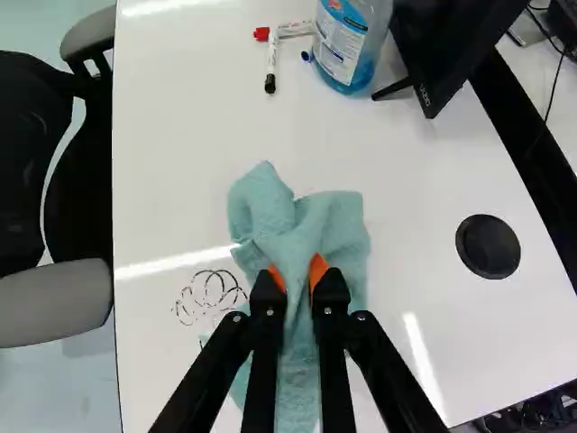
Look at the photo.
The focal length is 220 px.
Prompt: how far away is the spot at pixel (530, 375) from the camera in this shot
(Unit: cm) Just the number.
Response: 25.2

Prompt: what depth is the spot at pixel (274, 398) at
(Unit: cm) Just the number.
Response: 8.6

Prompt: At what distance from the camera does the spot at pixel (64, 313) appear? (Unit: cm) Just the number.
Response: 26.0

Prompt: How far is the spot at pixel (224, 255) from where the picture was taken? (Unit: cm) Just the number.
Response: 29.0

